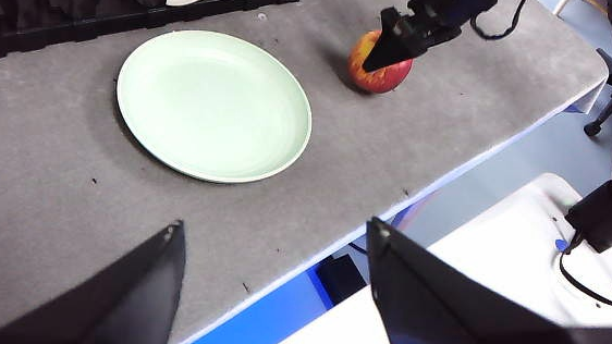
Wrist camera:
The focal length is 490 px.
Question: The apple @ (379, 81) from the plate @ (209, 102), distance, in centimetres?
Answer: 21 cm.

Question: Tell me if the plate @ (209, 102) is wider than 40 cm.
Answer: No.

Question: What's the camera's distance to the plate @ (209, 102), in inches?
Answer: 20 in.

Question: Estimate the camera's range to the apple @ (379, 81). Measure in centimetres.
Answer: 59 cm.

